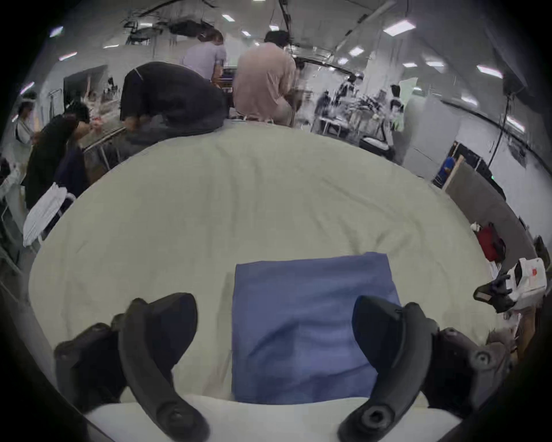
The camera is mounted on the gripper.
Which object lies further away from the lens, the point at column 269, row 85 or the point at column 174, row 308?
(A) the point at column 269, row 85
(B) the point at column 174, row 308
(A)
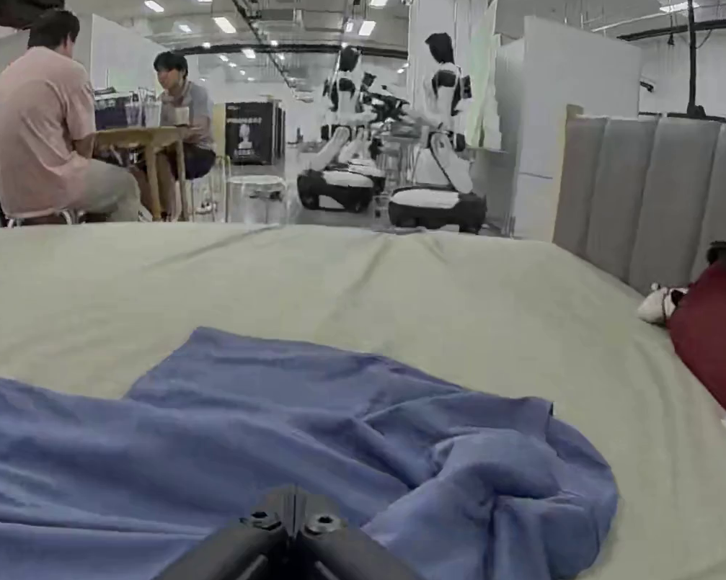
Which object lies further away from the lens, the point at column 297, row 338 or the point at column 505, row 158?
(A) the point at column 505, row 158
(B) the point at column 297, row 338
(A)
